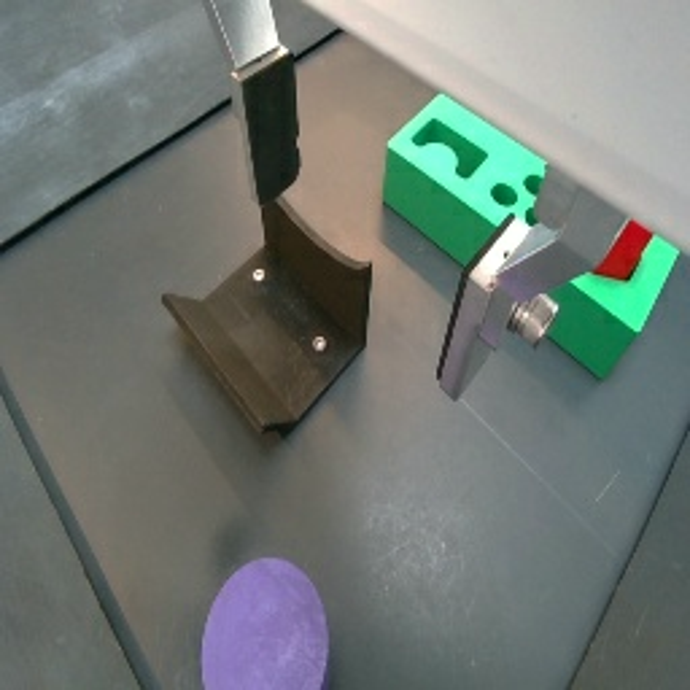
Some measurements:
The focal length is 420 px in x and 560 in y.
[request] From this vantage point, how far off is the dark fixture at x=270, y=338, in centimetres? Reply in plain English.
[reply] Measured from the camera, the dark fixture at x=270, y=338 is 33.9 cm away.
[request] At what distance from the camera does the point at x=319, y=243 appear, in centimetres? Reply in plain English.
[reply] The point at x=319, y=243 lies at roughly 31.3 cm from the camera.
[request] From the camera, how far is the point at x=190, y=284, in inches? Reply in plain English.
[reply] Relative to the camera, the point at x=190, y=284 sits at a depth of 14.6 in.
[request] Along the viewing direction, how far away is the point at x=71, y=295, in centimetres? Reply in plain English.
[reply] Looking through the camera, the point at x=71, y=295 is about 36.6 cm away.
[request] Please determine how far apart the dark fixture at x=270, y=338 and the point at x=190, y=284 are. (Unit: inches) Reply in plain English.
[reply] Straight-line distance, the dark fixture at x=270, y=338 to the point at x=190, y=284: 3.6 in.
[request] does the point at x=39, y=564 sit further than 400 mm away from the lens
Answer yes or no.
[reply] no
